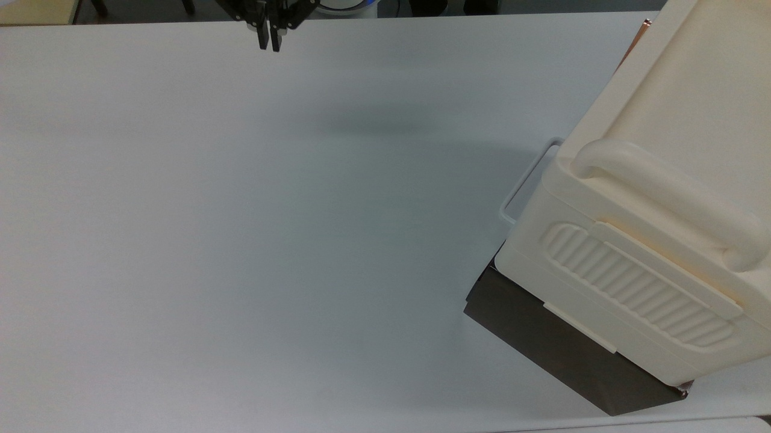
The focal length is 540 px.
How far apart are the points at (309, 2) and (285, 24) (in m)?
0.054
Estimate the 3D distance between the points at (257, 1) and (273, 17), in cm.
2.5
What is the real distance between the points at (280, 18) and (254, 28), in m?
0.043
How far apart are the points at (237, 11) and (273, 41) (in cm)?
5.5
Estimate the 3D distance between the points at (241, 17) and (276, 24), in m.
0.040
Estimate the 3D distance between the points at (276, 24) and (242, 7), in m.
0.043
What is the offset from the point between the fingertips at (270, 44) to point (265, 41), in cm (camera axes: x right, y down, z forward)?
-0.5, -0.2, -0.8
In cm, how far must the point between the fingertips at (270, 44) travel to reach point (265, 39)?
1.1
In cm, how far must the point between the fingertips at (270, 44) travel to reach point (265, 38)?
1.2
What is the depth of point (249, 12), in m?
0.601
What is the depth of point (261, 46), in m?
0.654
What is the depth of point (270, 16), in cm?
60.8
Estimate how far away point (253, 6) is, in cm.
59.2
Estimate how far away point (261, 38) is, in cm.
64.3
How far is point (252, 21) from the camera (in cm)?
61.9
